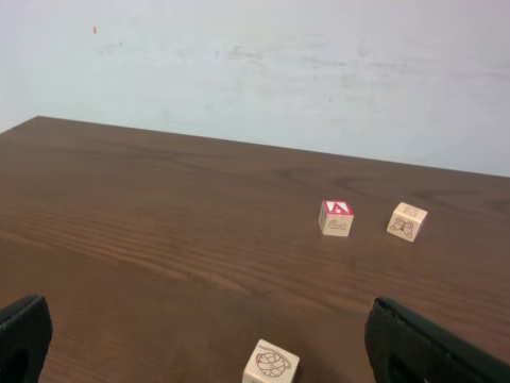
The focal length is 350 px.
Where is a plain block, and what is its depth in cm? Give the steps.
Position in the image: (407, 221)
Endpoints: (399, 236), (413, 205)
Span in the image = √((413 − 399)² + (236 − 205)²) = 34 px
True span ≈ 3.9 cm
Depth = focal length × true span ÷ span in the image = 350 × 3.9 ÷ 34 = 40.1 cm
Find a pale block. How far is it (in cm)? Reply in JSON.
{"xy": [272, 363], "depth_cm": 23.6}
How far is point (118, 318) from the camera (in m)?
0.30
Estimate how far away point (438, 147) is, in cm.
57.2
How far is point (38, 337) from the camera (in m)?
0.09
